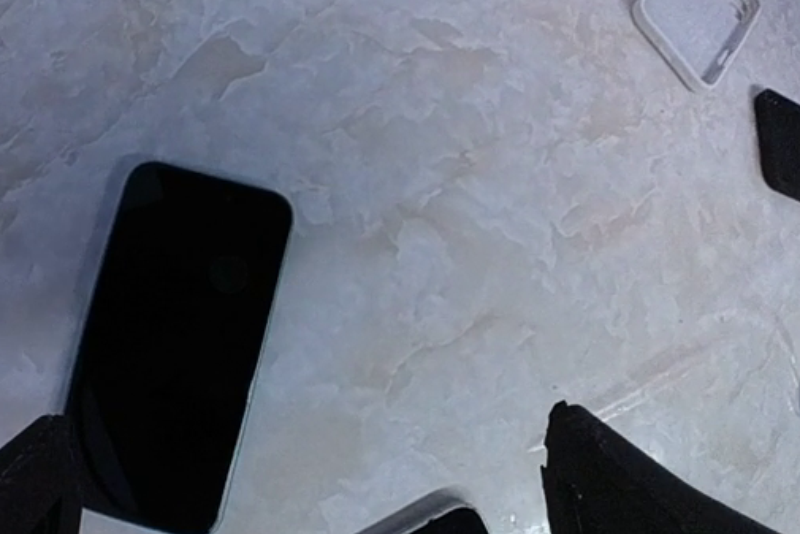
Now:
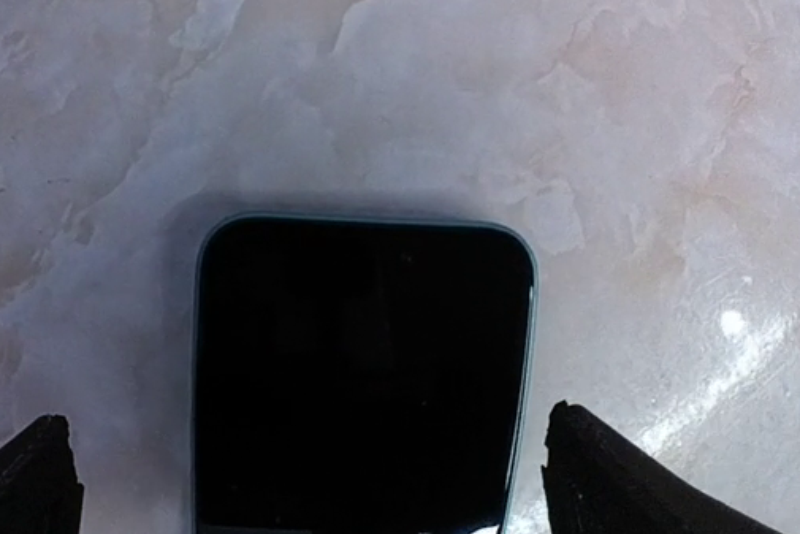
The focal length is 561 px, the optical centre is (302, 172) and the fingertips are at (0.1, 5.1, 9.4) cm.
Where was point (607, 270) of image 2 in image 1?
[345, 239]
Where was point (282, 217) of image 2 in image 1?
[174, 165]
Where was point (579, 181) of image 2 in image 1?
[335, 189]
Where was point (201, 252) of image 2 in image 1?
[128, 176]
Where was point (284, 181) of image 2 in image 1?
[178, 154]
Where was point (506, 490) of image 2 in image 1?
[259, 349]
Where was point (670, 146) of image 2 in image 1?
[399, 184]
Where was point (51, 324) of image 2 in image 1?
[38, 203]
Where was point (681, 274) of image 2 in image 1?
[395, 256]
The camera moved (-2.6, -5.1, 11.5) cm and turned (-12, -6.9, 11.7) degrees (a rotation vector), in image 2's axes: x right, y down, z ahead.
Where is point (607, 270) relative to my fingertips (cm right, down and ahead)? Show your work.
In image 1: (345, 239)
Lens distortion: too large to triangulate
Depth ≈ 11.9 cm
Right of the camera ≈ 7.3 cm
Down from the camera ≈ 2.3 cm
From the fingertips = (right, down, depth) − fingertips = (7.3, 2.3, 11.9) − (0.1, 5.1, 9.4) = (7.2, -2.8, 2.5) cm
Is that point where the fingertips would close? no
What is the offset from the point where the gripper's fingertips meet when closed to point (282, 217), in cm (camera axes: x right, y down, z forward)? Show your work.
In image 1: (174, 165)
Lens distortion: small
With the camera's turn undone = (174, 165) rotated by (12, 6.9, -11.7) degrees = (231, 67)
Parallax in y = 67 − 217 = -150 px
Pixels from centre = 67 − 172 = -105 px
Depth = (focal length × move down − pixels from centre × move ahead) / parallax = (561 × (-5.1) − (-105) × 11.5) / (-150) = (-2861.1 − (-1207.5)) / (-150) = -1653.6 / (-150) = 11.0 cm
Right of the camera = (x − centre x) × depth / focal length = (282 − 302) × 11.0 / 561 = -0.4 cm
Down from the camera = (y − centre y) × depth / focal length = (217 − 172) × 11.0 / 561 = 0.9 cm
From the fingertips = (right, down, depth) − fingertips = (-0.4, 0.9, 11.0) − (0.1, 5.1, 9.4) = (-0.5, -4.2, 1.6) cm
Is that point where the fingertips would close? no
